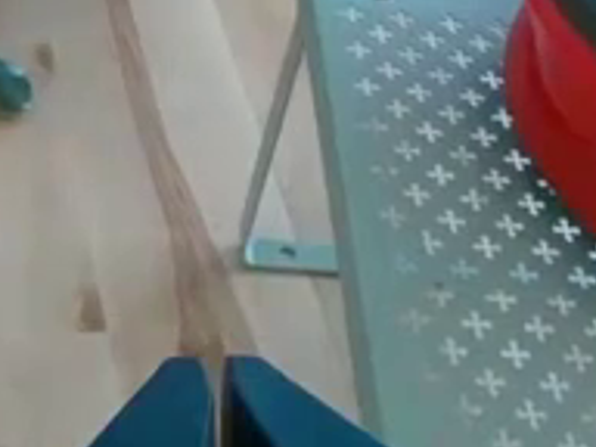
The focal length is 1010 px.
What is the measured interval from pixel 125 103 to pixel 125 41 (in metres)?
0.043

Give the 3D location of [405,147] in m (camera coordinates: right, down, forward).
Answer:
(0.028, -0.021, 0.285)

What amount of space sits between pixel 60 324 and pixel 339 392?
0.358ft

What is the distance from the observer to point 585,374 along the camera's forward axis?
248mm

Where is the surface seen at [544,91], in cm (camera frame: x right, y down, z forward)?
(6.1, -3.3, 26.8)

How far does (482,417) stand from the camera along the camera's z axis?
23.5 cm

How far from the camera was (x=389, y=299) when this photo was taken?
0.250 metres

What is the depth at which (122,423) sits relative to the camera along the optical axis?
86 millimetres

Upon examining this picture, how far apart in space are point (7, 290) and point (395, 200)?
0.179m

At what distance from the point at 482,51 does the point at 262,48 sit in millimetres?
202

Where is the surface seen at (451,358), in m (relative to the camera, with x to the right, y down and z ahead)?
(0.034, 0.032, 0.244)

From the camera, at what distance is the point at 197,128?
46.0 cm

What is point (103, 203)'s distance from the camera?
42.0 centimetres

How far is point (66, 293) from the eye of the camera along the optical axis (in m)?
0.387

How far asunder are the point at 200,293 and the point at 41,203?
0.077 m

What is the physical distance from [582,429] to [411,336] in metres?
0.042

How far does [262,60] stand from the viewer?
0.499 meters

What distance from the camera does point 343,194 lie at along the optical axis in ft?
0.888
